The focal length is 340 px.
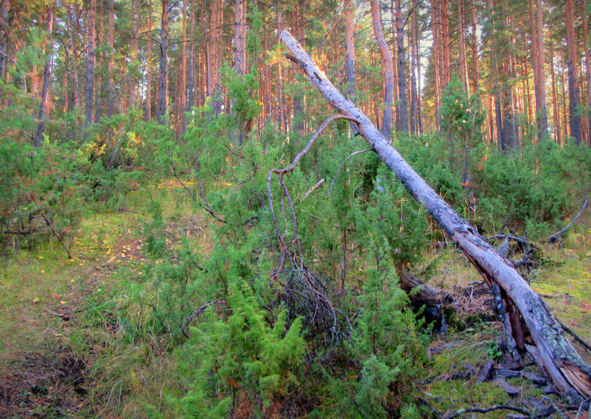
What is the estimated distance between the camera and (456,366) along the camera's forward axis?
2608 millimetres

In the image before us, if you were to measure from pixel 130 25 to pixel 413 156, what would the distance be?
2219 cm

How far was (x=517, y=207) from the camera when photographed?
19.4ft

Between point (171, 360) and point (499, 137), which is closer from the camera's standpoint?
point (171, 360)

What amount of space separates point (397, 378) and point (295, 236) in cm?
135

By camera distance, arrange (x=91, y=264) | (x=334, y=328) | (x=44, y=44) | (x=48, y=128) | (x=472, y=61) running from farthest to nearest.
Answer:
(x=472, y=61) → (x=44, y=44) → (x=48, y=128) → (x=91, y=264) → (x=334, y=328)

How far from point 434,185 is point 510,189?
65.6 inches

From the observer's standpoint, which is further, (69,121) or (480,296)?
(69,121)

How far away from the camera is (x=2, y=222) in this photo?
473 cm

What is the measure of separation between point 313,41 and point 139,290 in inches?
443

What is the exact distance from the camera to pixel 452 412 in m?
2.04

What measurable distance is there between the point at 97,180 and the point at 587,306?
323 inches

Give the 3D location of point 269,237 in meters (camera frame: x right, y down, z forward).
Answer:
(-0.24, 0.26, 3.16)

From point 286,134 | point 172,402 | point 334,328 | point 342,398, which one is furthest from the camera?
point 286,134

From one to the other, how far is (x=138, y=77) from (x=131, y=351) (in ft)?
31.9

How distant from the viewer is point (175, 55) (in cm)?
2616

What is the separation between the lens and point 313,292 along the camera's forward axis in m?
2.74

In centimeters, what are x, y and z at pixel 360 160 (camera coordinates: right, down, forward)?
(80, -61, 421)

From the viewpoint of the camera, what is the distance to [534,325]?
227cm

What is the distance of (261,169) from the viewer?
11.2 feet

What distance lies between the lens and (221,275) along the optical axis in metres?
2.69

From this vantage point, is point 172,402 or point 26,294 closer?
point 172,402

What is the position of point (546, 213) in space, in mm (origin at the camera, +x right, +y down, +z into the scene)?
(4344, 74, 5899)
